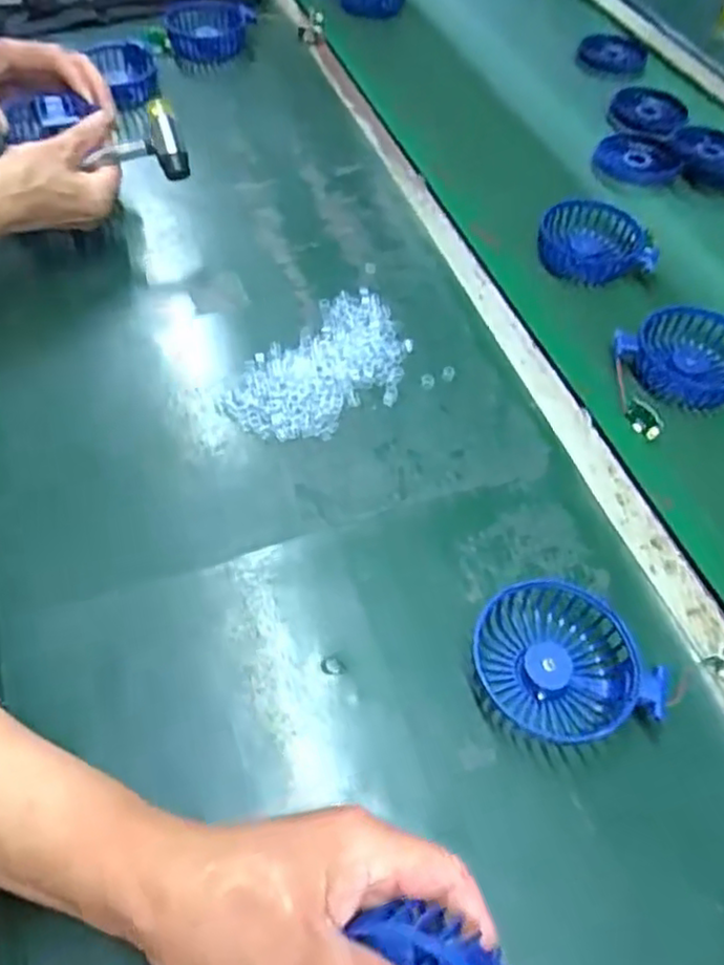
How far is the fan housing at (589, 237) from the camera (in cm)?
63.4
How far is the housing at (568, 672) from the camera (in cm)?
39.7
